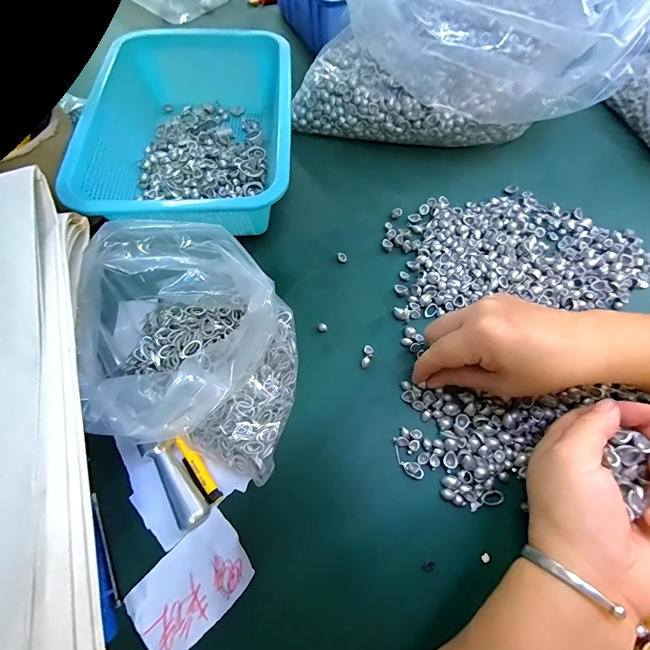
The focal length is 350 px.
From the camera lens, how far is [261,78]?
0.425m

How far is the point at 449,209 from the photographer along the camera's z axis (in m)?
0.373

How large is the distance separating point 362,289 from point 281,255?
9.0 cm

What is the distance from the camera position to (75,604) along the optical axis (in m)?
0.147

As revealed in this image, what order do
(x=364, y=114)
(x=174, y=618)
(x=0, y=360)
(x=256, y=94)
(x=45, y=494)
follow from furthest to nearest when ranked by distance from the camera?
(x=256, y=94) → (x=364, y=114) → (x=174, y=618) → (x=0, y=360) → (x=45, y=494)

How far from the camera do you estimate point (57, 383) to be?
0.587 feet

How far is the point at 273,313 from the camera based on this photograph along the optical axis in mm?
298

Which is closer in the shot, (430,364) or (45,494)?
(45,494)

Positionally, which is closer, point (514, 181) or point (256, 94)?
point (514, 181)

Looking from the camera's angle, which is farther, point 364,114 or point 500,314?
point 364,114

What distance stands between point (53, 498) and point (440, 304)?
30.3 centimetres

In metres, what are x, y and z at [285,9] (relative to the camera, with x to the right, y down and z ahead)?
(-0.060, -0.482, 0.528)

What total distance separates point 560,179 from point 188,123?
442 mm

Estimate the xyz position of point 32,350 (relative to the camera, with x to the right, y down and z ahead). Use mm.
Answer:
(-154, 13, 182)

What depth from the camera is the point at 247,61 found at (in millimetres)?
415

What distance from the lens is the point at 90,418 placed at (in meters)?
0.209

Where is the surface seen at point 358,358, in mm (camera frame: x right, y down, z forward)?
(29, 29, 304)

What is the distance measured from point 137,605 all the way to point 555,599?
0.245 metres

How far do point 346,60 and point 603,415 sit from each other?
424 millimetres

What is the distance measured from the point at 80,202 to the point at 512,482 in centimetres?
40.6

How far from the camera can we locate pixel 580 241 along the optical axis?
352 millimetres

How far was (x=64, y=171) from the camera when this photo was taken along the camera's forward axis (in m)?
0.294

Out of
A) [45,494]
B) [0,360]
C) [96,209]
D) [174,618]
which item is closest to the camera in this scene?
[45,494]
